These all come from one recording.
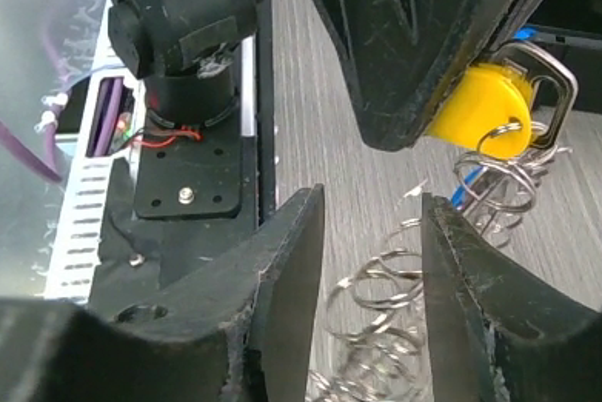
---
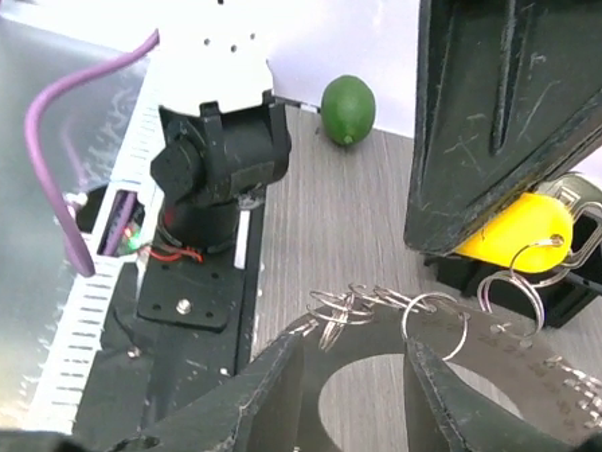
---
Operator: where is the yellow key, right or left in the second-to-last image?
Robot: right
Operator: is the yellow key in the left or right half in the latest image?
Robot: right
